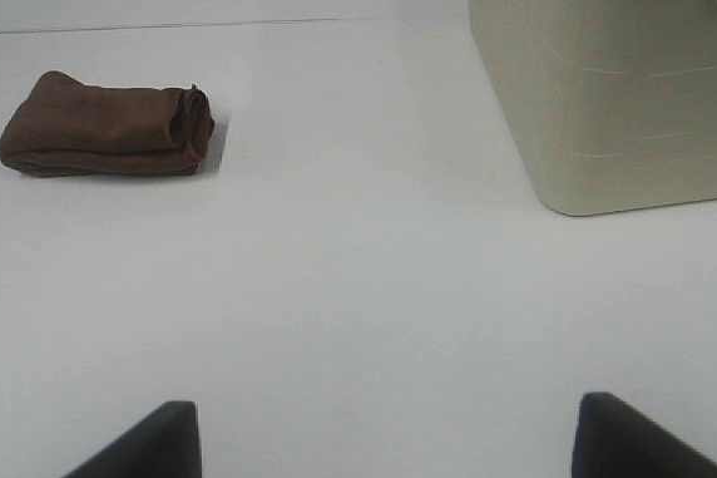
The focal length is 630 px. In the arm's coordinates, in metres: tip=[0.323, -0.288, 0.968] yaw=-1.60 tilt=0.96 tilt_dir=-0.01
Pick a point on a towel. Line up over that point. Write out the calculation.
Towel: pixel (108, 126)
Going straight down, the gripper lands: below the picture
Error right in the picture: about -0.207 m
Error up in the picture: about 0.329 m
Picture right, in the arm's axes = (cos(yaw), sin(yaw)) = (cos(-1.60), sin(-1.60)) = (-0.029, -1.000)
Picture up, in the arm's axes = (-sin(yaw), cos(yaw)) = (1.000, -0.029)
Move = error right * picture right + error up * picture up = -0.207 * (-0.029, -1.000) + 0.329 * (1.000, -0.029) = (0.335, 0.197) m
New position = tip + move = (0.323, -0.288) + (0.335, 0.197) = (0.658, -0.091) m
Distance to move = sqrt(0.335^2 + 0.197^2) = 0.389 m
Lined up to begin with (within 0.02 m)? 0.389 >= 0.02, so no
